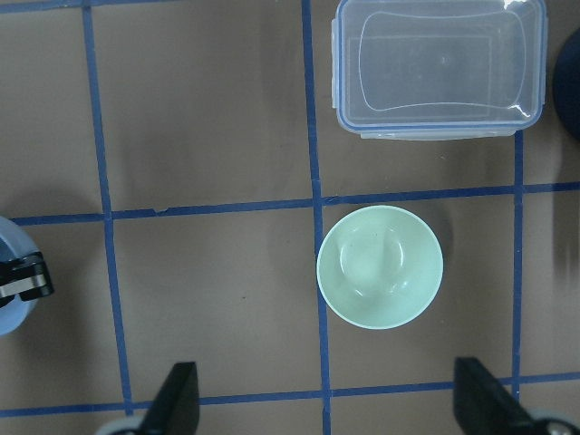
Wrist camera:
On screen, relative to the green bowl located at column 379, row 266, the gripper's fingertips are lower.
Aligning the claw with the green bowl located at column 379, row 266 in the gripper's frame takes 8.8 cm right and 3.3 cm down.
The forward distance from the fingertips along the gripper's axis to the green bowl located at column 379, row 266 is 33.3 cm.
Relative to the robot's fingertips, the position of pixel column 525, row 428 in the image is lower.
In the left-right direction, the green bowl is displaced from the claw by 8.8 cm right.
